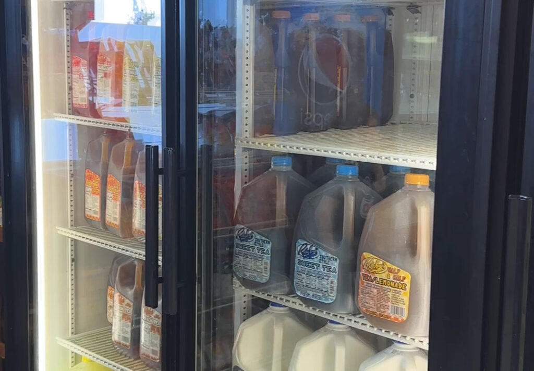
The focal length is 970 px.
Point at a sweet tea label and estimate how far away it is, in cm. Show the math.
Position in the image: (315, 273)
Edge pixels: (303, 239), (326, 302)
Size in the image = √((326 - 303)² + (302 - 239)²) = 67 px
Real size ≈ 11.8 cm
Distance = focal length × real size / size in the image = 970 × 11.8 / 67 = 170.8 cm
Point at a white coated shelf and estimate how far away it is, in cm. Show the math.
Position in the image: (360, 144)
Edge pixels: (235, 143), (436, 146)
Size in the image = √((436 - 235)² + (146 - 143)²) = 201 px
Real size ≈ 34.4 cm
Distance = focal length × real size / size in the image = 970 × 34.4 / 201 = 166.0 cm
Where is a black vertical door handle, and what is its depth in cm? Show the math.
Position in the image: (171, 232)
Edge pixels: (171, 149), (171, 314)
Size in the image = 314 - 149 = 165 px
Real size ≈ 30.5 cm
Distance = focal length × real size / size in the image = 970 × 30.5 / 165 = 179.3 cm
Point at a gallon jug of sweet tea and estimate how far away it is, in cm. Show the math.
Position in the image: (398, 260)
Edge pixels: (391, 329), (407, 174)
Size in the image = √((407 - 391)² + (329 - 174)²) = 156 px
Real size ≈ 25.2 cm
Distance = focal length × real size / size in the image = 970 × 25.2 / 156 = 156.7 cm
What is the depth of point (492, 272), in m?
1.324
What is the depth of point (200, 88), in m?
1.790
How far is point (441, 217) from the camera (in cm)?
135.7
